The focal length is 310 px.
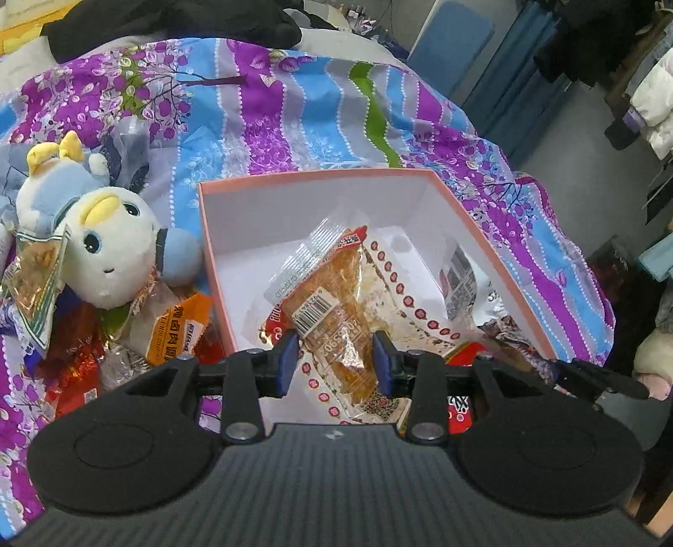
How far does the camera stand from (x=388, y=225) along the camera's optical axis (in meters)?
0.482

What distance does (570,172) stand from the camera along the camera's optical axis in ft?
5.325

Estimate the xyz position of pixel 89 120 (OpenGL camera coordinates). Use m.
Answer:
(-0.372, 0.217, -0.327)

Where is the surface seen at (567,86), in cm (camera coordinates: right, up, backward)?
(142.8, 109.6, -130.2)

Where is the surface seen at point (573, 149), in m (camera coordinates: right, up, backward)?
(1.586, 0.768, -1.555)

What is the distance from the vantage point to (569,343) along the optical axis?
0.464 metres

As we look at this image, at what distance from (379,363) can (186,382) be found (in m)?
0.074

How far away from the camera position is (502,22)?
1.403m

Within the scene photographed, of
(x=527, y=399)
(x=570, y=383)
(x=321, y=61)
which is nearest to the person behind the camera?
(x=527, y=399)

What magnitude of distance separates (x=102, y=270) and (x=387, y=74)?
677mm

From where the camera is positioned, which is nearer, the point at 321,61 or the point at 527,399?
the point at 527,399

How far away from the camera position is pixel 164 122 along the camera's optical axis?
1.346 feet

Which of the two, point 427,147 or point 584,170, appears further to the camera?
point 584,170

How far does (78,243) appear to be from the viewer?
22.1 centimetres

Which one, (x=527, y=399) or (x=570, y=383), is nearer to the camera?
(x=527, y=399)

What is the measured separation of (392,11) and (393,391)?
83.24 inches

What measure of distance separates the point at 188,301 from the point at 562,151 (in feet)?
7.568

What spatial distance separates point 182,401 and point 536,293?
609mm

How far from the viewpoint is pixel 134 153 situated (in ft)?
1.146

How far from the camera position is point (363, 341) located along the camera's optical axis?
0.486 feet

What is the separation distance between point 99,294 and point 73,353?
2.84 inches

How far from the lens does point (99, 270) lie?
0.764 feet

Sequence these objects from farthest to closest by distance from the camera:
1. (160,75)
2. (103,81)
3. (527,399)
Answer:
1. (160,75)
2. (103,81)
3. (527,399)
